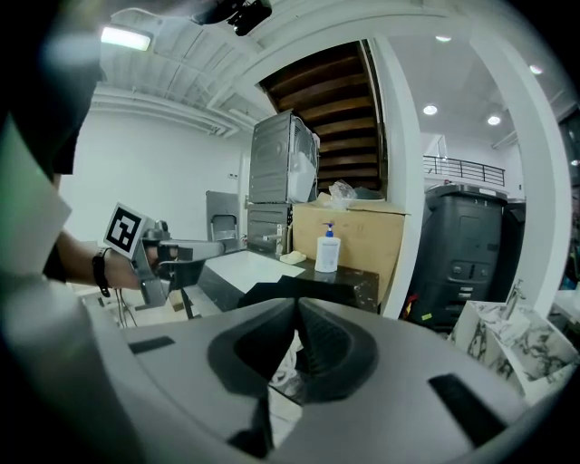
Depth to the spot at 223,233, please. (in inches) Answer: 94.4 inches
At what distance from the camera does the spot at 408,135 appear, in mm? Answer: 525 millimeters
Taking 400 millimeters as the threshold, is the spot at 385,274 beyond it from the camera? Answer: yes
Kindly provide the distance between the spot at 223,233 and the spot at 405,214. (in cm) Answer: 264.2 centimeters
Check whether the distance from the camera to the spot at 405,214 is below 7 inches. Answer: no
